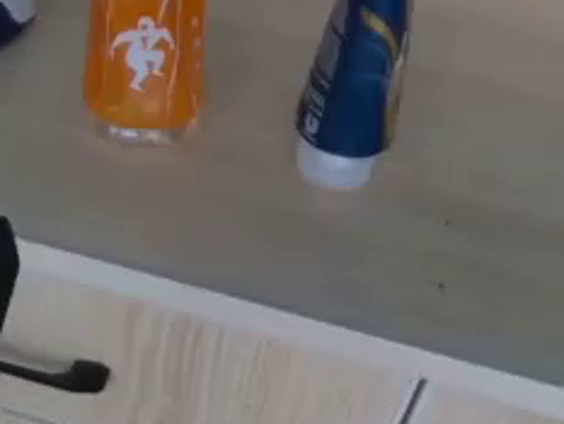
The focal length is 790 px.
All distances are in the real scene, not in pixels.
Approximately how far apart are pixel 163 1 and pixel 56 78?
13.7cm

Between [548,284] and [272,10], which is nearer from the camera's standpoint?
[548,284]

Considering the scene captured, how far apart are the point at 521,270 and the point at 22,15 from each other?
360 mm

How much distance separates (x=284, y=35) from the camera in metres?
0.598

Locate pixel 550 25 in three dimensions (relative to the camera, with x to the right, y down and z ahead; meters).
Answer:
(0.222, -0.153, 0.672)

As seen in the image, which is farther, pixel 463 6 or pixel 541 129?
pixel 463 6

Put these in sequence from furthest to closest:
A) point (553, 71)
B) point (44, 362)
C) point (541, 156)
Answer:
1. point (553, 71)
2. point (541, 156)
3. point (44, 362)

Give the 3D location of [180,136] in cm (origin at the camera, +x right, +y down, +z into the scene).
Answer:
(-6.0, -4.4, 47.4)

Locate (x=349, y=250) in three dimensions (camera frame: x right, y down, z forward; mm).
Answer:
(37, 22, 440)

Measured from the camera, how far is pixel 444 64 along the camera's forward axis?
0.603 meters

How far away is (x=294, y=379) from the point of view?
415mm

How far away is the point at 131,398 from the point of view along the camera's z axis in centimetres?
45.9

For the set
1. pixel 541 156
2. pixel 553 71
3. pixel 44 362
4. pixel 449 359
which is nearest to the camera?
pixel 449 359

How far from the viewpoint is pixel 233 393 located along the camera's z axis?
43.4 cm

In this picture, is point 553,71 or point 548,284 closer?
point 548,284

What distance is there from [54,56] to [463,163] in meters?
0.277

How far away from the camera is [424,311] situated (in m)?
0.416

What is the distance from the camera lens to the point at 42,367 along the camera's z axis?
0.458 meters

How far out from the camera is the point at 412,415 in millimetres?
418

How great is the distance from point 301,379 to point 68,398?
15.5cm

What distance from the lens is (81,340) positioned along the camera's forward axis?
1.414 ft

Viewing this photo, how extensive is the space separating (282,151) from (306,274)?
0.334 ft

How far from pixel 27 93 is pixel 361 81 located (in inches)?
8.58
